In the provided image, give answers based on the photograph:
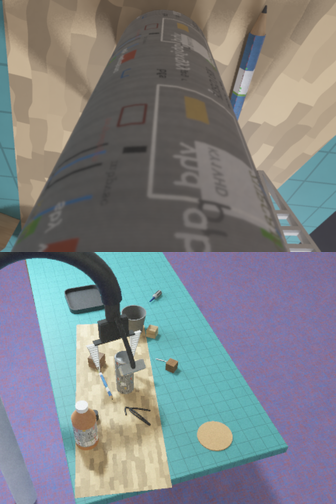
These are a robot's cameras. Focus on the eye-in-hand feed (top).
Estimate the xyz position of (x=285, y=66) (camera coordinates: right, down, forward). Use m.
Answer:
(0.073, -0.037, 0.142)

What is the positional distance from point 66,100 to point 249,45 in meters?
0.123

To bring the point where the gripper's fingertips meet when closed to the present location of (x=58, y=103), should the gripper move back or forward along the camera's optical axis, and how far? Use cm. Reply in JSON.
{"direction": "forward", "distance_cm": 2.2}

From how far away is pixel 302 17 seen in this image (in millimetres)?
125

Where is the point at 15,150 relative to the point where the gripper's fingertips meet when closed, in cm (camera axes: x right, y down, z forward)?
(-12.9, -0.7, 5.2)

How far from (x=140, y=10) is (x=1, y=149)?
0.528 feet

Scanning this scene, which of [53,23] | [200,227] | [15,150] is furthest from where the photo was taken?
[15,150]

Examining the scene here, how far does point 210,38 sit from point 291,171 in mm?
144

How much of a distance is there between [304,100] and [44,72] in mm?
174

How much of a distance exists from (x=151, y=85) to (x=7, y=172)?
0.214 meters

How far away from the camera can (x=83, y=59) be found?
0.140m

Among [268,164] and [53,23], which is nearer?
[53,23]

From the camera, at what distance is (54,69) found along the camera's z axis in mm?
144

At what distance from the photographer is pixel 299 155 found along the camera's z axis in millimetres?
191

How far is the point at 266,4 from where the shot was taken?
0.121m

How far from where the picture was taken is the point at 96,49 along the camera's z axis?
0.447 feet

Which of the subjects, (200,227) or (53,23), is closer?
(200,227)

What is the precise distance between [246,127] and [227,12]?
8.4cm

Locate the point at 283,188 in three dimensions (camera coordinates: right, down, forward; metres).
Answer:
(0.111, 0.060, 0.220)

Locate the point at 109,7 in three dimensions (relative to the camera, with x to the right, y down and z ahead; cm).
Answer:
(-3.1, -6.3, 12.2)

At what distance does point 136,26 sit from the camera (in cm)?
10.3

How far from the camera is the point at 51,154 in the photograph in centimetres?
19.2

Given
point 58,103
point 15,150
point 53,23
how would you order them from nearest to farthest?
point 53,23 → point 58,103 → point 15,150

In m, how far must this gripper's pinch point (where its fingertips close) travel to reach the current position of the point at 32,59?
0.109

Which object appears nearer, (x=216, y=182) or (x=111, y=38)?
(x=216, y=182)

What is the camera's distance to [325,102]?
0.159 m

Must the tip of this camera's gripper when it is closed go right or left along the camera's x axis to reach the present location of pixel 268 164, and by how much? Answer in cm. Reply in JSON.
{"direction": "right", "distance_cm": 8.5}
